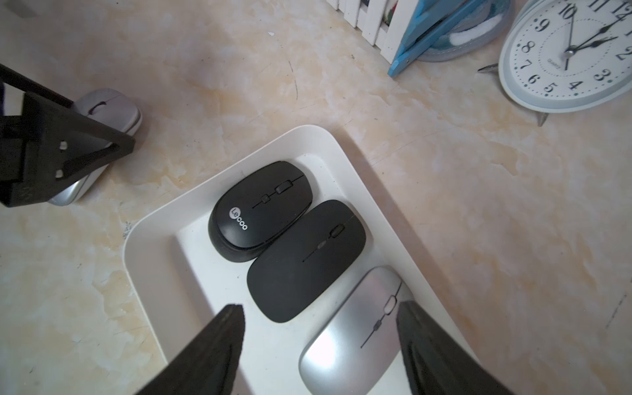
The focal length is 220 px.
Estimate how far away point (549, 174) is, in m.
0.241
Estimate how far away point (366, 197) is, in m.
0.189
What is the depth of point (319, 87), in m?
0.250
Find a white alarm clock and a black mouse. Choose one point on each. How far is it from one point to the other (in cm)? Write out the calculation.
White alarm clock: pixel (565, 63), depth ≈ 20.3 cm
Black mouse: pixel (260, 207), depth ≈ 18.7 cm
Gap across the image ≈ 30.3 cm
Depth gap = 20.3 - 18.7 = 1.6 cm
Straight-line distance = sqrt(gap across the image^2 + depth gap^2) = sqrt(30.3^2 + 1.6^2) = 30.3 cm
